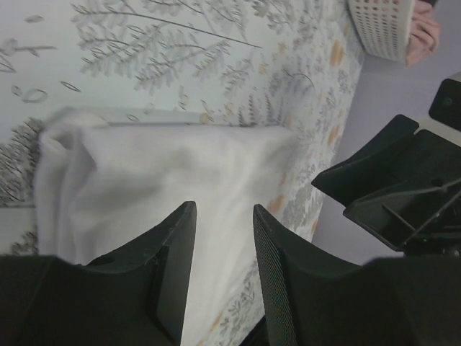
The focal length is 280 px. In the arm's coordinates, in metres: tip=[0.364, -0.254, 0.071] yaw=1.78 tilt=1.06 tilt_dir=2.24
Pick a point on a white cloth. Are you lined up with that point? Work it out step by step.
White cloth: pixel (109, 182)
Where the gripper would land if lowered straight down: (163, 188)
Gap right in the picture ≈ -0.034 m
Gap up in the picture ≈ 0.019 m
Picture right, in the arm's axes = (cos(yaw), sin(yaw)) = (cos(1.78), sin(1.78)) = (-0.208, 0.978)
Picture up, in the arm's axes = (-sin(yaw), cos(yaw)) = (-0.978, -0.208)
Move = gap right × picture right + gap up × picture up = -0.034 × (-0.208, 0.978) + 0.019 × (-0.978, -0.208) = (-0.012, -0.037) m
New position = tip + move = (0.364, -0.254) + (-0.012, -0.037) = (0.352, -0.291) m
Length of the move = √((-0.012)² + (-0.037)²) = 0.039 m
Lined up (within 0.02 m)? 0.039 ≥ 0.02, so no
